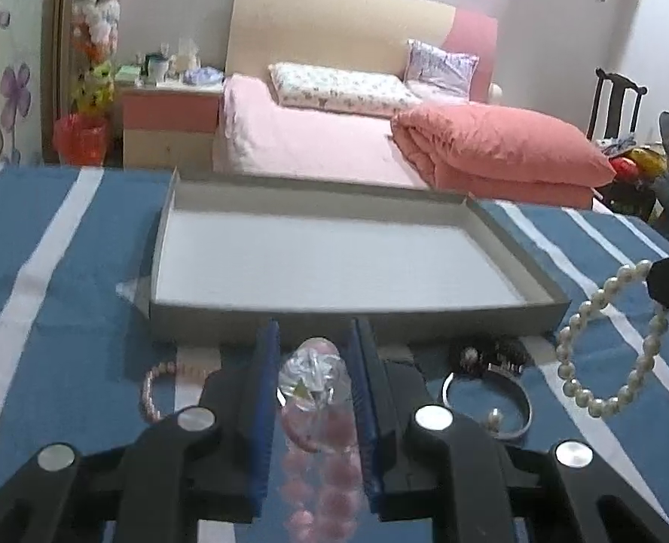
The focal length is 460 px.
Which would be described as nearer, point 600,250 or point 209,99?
point 600,250

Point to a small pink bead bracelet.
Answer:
(159, 382)

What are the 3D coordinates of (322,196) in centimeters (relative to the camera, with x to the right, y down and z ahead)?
(-1.2, -7.6, 46.6)

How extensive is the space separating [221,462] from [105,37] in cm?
217.0

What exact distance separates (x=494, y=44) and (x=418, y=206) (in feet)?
7.540

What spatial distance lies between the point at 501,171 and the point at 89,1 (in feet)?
5.972

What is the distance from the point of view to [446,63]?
2.178m

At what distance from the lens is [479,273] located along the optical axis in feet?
1.409

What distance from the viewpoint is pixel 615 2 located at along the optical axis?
7.747ft

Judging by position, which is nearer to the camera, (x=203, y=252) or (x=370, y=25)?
(x=203, y=252)

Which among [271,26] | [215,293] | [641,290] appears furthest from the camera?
[271,26]

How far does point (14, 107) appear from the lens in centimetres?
141.4

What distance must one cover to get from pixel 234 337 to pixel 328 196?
0.736 feet

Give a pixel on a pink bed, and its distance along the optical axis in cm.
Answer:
(317, 134), 160.3 cm

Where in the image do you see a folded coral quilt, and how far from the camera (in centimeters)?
(498, 149), 130.8 centimeters

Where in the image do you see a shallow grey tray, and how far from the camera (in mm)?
(513, 311), 331 mm

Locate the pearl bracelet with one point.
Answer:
(611,345)

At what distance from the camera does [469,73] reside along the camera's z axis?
7.386ft

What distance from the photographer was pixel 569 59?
99.58 inches

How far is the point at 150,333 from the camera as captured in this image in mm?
284

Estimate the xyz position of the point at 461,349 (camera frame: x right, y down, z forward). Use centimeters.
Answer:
(9.2, 5.8, 32.6)

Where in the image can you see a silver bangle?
(490, 405)

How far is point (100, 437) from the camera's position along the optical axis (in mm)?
212
